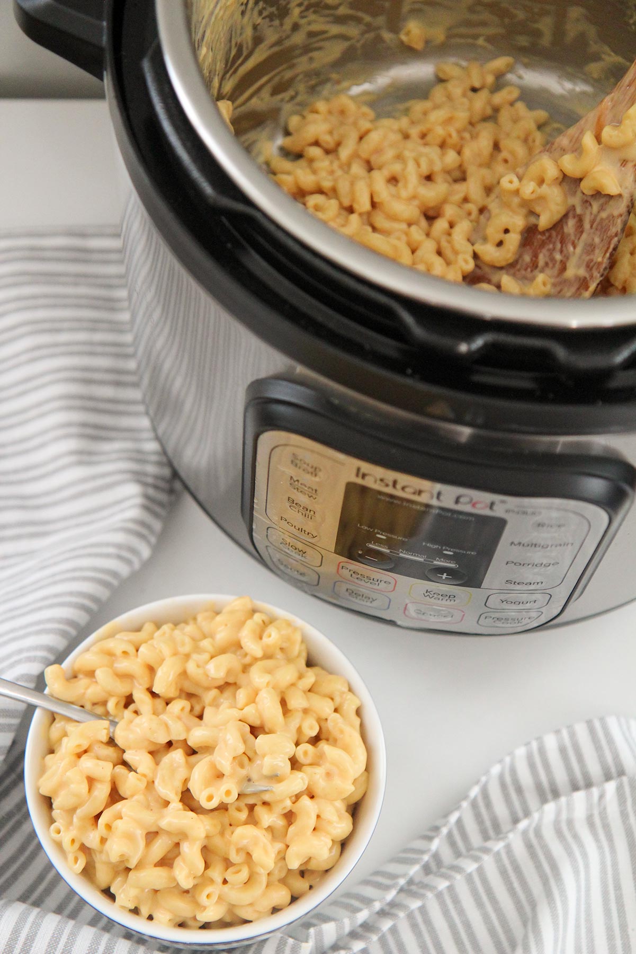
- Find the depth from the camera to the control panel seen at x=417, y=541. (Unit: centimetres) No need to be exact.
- 54 centimetres
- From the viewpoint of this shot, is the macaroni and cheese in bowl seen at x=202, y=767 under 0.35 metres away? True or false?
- False
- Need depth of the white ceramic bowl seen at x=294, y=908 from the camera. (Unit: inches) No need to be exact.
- 21 inches
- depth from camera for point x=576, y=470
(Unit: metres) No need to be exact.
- 0.49 metres
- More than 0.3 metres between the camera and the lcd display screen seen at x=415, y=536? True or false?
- True
